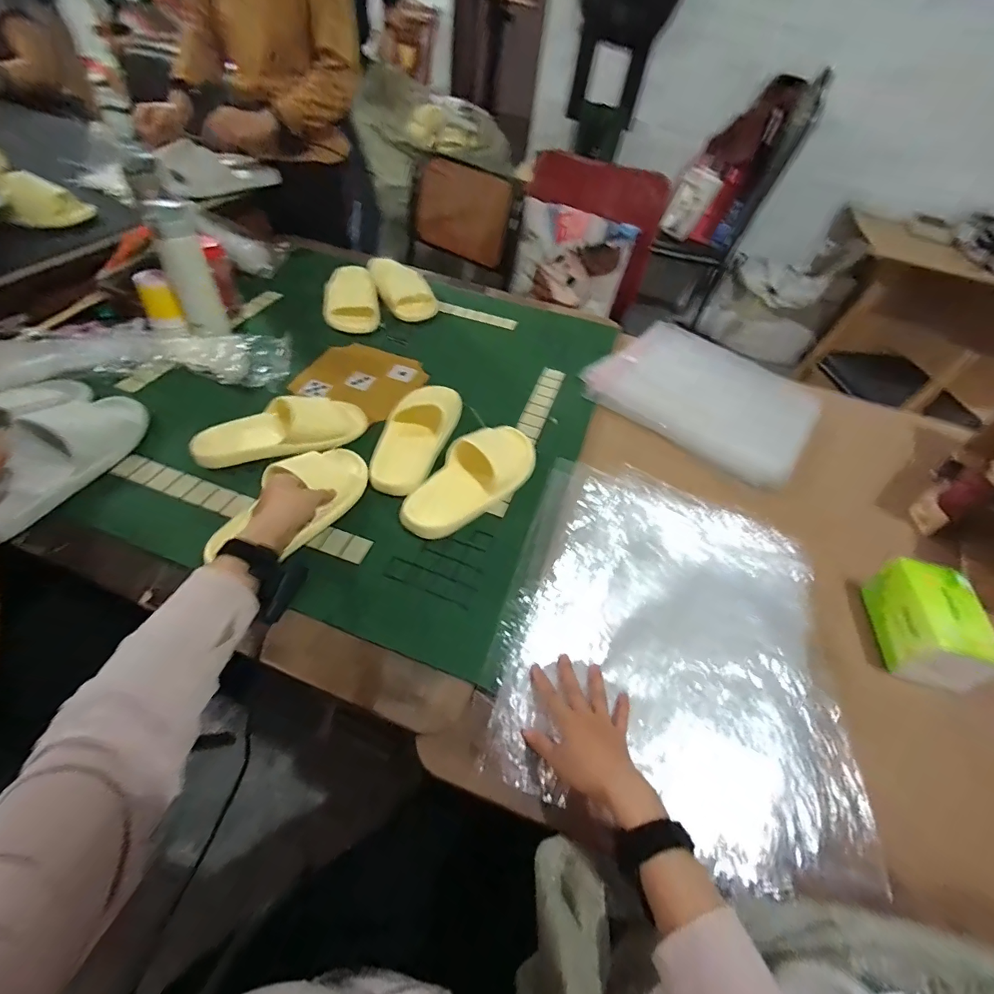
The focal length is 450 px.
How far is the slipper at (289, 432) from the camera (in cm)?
69.8
